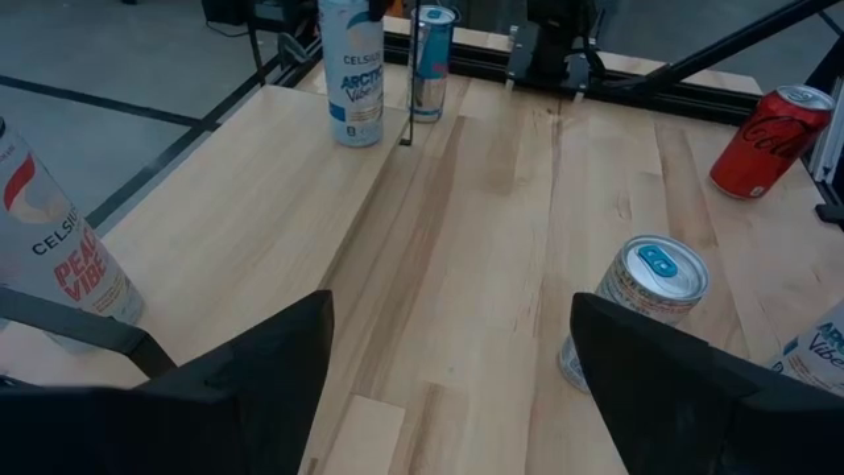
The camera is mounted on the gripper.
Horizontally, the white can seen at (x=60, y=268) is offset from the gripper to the left.
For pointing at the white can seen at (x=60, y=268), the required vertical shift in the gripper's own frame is down.
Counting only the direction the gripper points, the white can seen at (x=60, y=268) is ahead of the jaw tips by 12.6 centimetres.
